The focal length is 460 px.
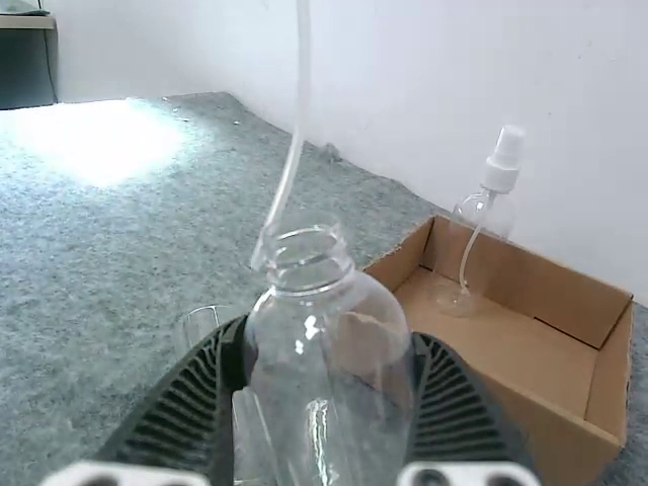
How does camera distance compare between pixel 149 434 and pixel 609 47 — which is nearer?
pixel 149 434

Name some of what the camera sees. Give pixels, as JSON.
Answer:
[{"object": "clear bottle", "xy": [324, 385]}]

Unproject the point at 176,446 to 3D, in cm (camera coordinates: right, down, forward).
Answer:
(-2.9, 3.7, 8.5)

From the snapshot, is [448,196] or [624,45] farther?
[448,196]

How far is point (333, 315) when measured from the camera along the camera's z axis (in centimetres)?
10.6

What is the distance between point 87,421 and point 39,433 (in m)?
0.021

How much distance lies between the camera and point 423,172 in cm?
57.3

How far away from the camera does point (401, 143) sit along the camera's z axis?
0.582m

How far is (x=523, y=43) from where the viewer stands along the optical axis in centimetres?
44.0

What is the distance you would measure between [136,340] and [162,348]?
0.057 feet

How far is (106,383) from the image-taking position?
0.245 m

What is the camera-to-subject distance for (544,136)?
0.466 m

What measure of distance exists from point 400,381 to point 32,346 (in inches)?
9.33

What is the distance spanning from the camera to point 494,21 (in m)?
0.448

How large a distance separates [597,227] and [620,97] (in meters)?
0.127

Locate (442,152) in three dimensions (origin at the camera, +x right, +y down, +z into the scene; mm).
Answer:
(132, -111, 551)

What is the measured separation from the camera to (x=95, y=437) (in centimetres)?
22.0

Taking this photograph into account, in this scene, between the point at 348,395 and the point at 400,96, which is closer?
the point at 348,395
